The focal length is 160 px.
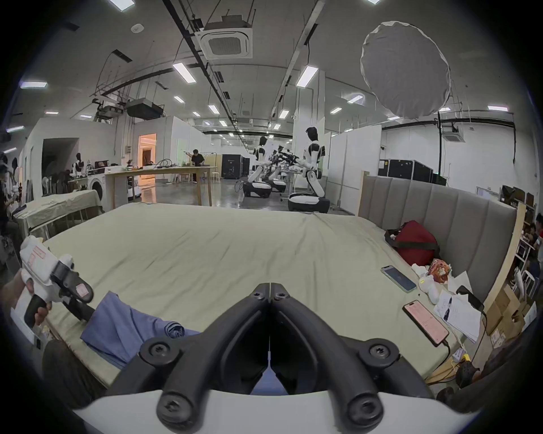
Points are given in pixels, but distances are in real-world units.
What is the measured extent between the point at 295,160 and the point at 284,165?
2501mm

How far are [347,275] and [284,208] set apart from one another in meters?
2.74

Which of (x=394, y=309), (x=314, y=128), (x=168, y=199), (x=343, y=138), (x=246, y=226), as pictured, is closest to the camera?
(x=394, y=309)

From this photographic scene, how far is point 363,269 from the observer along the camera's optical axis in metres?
0.48

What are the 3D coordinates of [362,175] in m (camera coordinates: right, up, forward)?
(0.735, 0.340, 1.137)

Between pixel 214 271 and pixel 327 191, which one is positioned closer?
pixel 214 271

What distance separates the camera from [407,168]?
9.383ft

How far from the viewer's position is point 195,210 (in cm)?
102.0

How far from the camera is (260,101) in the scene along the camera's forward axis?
6.92 m

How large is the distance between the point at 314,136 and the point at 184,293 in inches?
108.31

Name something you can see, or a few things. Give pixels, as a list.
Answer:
- round diffuser (405, 69)

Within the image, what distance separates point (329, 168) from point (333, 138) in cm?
79.9

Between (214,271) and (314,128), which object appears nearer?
(214,271)

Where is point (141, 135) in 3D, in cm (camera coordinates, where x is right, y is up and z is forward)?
(-604.7, 381.0, 518.6)

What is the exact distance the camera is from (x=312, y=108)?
508.6cm

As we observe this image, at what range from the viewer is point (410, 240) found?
0.53 m

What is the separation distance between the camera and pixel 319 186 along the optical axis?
261.2 cm

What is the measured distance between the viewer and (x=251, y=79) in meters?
5.30
